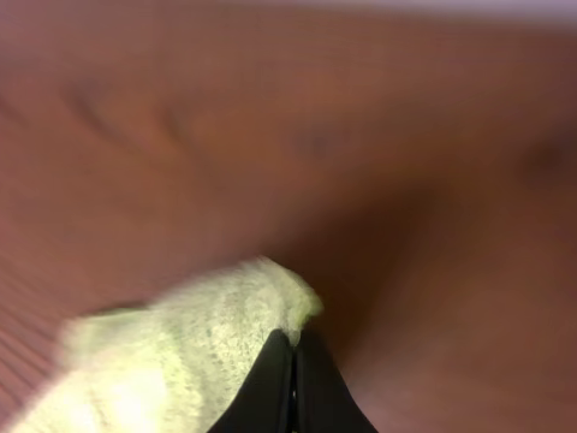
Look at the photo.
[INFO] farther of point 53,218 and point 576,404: point 53,218
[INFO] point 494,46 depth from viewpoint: 236 mm
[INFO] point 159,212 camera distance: 283 mm
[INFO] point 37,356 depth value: 293 mm
